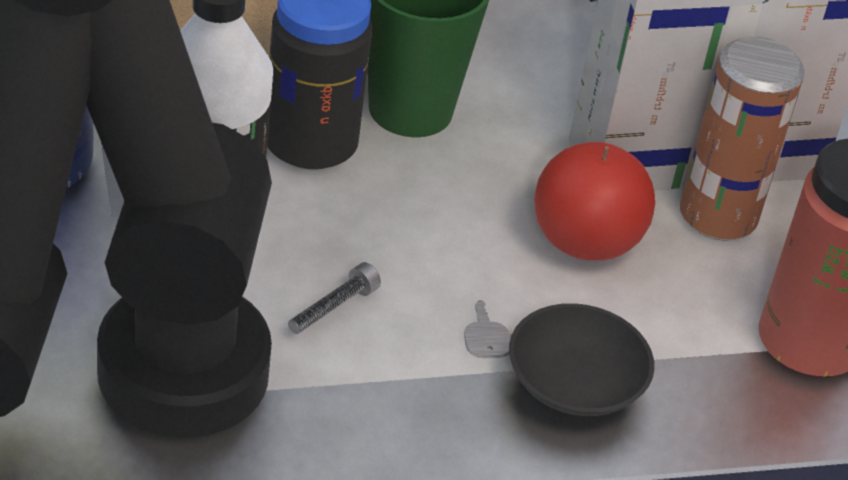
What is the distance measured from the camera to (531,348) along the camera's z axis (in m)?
1.24

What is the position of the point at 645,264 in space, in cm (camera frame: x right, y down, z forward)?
(14.2, 1.6, 131.9)

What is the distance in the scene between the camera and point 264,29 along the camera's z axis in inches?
54.34

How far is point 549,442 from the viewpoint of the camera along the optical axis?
1201mm

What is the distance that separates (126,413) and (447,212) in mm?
275

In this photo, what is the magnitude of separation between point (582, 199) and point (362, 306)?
5.95 inches

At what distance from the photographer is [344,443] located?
46.58 inches

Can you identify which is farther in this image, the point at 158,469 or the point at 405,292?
the point at 405,292

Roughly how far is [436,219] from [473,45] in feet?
0.39

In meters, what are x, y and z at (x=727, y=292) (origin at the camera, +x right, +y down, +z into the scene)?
(0.194, 0.033, 1.309)

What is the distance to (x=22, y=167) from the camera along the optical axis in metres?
1.02

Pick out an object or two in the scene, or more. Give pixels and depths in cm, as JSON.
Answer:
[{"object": "can", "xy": [741, 137], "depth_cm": 127.8}, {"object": "jar", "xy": [318, 80], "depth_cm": 128.8}]

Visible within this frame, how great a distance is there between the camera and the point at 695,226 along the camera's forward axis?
4.396ft

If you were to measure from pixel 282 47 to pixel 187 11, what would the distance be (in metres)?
0.13

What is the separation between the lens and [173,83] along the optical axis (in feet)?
3.39

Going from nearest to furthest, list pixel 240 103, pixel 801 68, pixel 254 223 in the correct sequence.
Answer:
pixel 254 223 < pixel 240 103 < pixel 801 68

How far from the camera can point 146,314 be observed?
44.87 inches

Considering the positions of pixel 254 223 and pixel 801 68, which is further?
pixel 801 68
